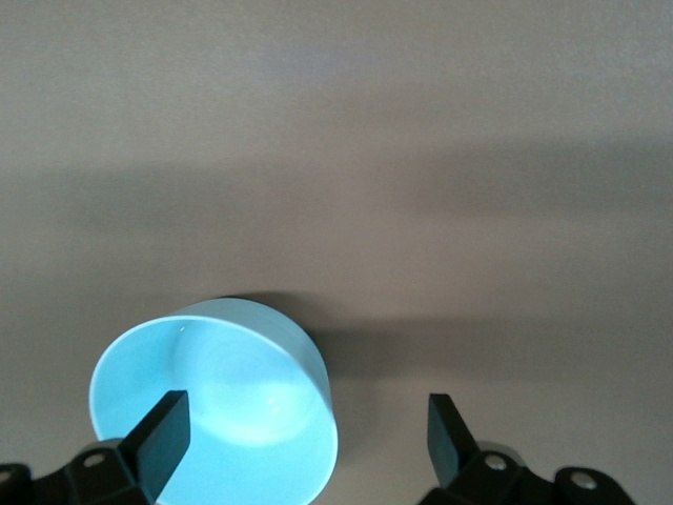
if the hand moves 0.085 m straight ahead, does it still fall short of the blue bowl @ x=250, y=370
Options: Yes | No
No
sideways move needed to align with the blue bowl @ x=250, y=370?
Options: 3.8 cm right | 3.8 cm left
3.8 cm left
